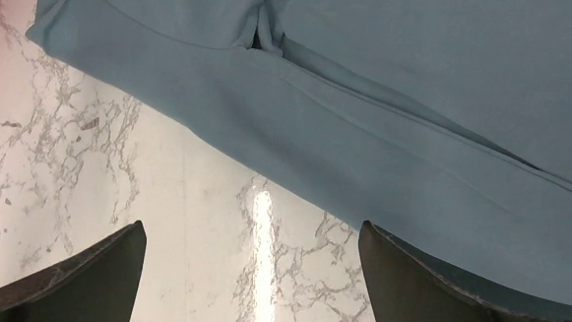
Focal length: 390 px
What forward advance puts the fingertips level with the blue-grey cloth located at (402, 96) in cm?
16.0
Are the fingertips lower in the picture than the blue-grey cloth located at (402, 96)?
yes
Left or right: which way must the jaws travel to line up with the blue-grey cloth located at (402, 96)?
right
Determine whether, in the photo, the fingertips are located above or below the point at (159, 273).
above
